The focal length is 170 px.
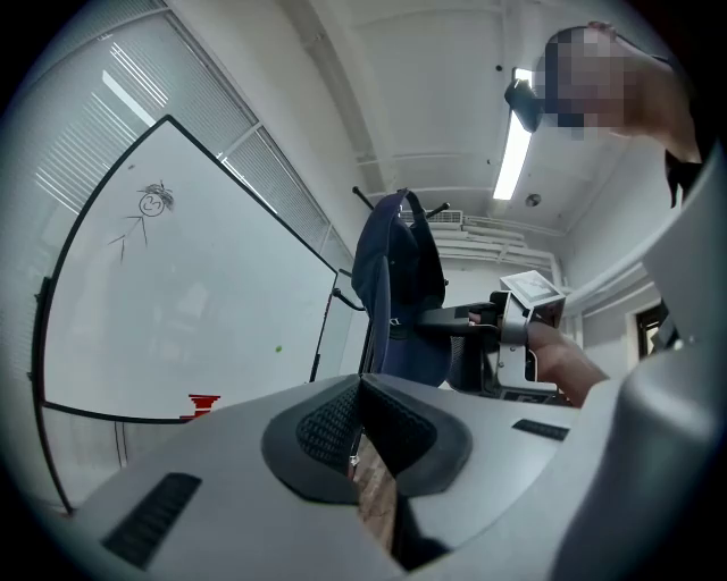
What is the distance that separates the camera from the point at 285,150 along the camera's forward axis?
0.992 m

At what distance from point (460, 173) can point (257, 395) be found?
2765 mm

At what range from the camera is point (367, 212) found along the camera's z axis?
252.5 cm

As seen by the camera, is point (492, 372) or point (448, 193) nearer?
point (492, 372)

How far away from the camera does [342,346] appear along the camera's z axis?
88.27 inches

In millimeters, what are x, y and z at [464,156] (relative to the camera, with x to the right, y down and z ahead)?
(1167, -1537, 1496)

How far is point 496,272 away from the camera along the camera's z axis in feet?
7.226

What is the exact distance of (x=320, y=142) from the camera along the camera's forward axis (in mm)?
1335

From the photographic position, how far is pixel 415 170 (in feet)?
6.162

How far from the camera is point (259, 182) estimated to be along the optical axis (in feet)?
3.003

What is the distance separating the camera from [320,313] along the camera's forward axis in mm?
1040

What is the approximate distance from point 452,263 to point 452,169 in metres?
1.349

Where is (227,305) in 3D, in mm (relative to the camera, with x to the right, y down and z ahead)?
(-479, 58, 519)

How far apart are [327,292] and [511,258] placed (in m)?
2.506

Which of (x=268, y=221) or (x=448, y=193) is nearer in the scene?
(x=268, y=221)

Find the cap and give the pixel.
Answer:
[397, 284]

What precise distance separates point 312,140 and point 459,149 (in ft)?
5.141

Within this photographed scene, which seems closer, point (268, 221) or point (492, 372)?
point (492, 372)
